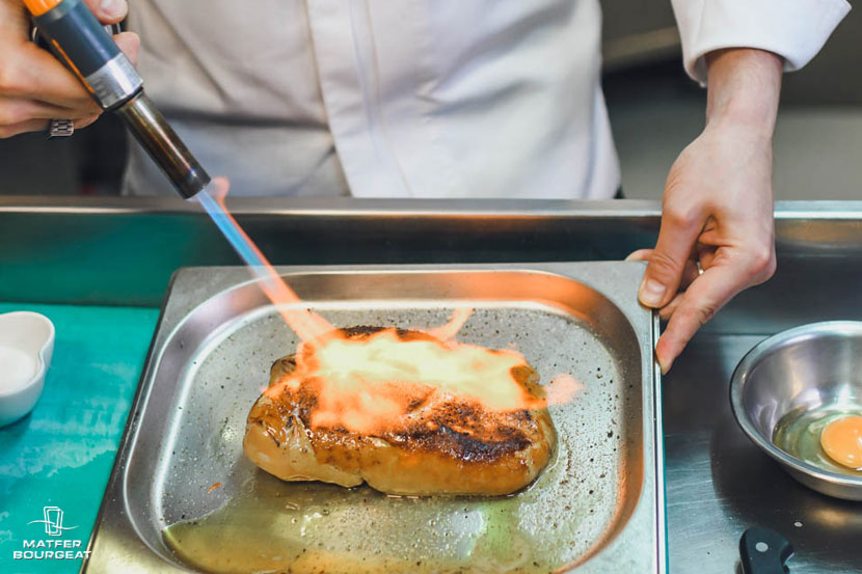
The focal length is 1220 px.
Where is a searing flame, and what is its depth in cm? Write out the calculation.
Pixel: (384, 355)
Edge pixels: (197, 196), (562, 402)
Apparent size = √((562 - 197)² + (402 - 196)²) = 419 px
Actual size ≈ 25.0 cm
Distance from the camera = focal length · actual size / apparent size = 1220 · 25.0 / 419 = 72.8 cm
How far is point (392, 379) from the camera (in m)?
0.722
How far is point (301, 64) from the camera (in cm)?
82.1
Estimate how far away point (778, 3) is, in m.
0.766
